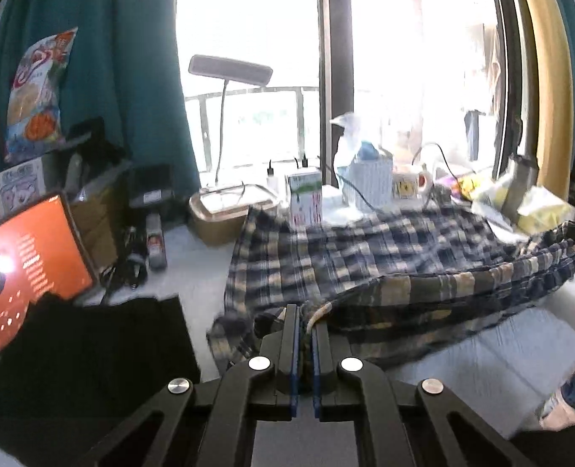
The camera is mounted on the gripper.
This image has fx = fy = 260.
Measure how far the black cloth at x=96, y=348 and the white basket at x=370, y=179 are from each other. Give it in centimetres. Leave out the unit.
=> 56.6
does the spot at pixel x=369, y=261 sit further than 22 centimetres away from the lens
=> Yes.
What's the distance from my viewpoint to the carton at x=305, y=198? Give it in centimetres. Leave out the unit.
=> 48.8
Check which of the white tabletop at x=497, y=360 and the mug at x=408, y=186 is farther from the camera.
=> mug
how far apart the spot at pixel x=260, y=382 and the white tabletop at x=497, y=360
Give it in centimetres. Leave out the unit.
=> 27.1
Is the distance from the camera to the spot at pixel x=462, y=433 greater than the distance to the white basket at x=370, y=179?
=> No.
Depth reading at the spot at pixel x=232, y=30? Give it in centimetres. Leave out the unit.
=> 156.3
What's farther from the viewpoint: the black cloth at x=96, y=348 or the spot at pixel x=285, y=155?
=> spot at pixel x=285, y=155
